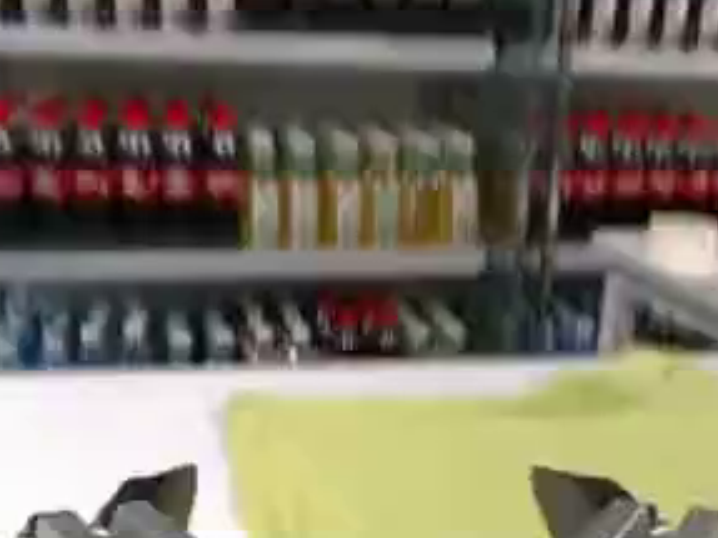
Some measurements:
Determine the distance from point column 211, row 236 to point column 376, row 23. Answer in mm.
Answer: That's roughly 471 millimetres.
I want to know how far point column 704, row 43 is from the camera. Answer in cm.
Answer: Depth: 159.7 centimetres.
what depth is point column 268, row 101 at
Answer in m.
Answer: I'd say 1.694 metres.
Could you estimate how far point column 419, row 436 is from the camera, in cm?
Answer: Maybe 60.5 centimetres.
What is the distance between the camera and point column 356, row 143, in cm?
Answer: Estimated at 145.9 centimetres.
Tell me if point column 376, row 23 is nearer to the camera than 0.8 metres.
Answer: No.
